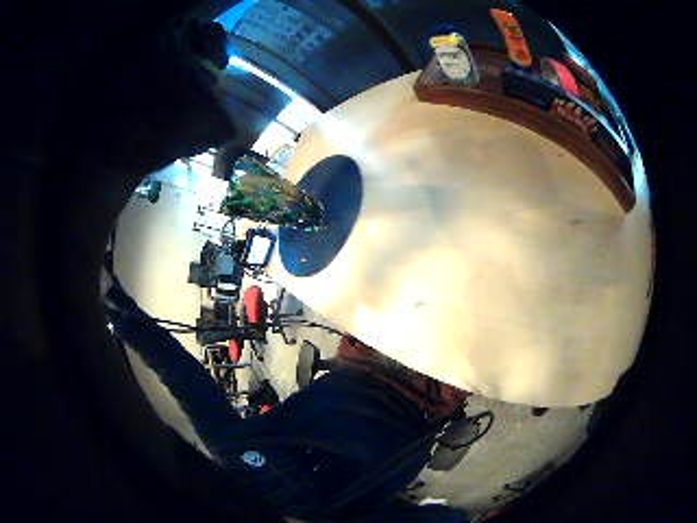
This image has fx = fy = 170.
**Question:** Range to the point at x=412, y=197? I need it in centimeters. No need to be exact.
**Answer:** The picture puts the point at x=412, y=197 at a depth of 27 centimetres.

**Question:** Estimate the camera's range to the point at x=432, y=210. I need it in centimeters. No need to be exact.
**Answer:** The distance from the camera to the point at x=432, y=210 is 24 centimetres.

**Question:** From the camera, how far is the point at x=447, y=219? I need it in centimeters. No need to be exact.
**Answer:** Looking through the camera, the point at x=447, y=219 is about 22 centimetres away.

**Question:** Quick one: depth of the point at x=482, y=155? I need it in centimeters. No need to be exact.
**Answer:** The z-distance from the camera to the point at x=482, y=155 is 20 centimetres.

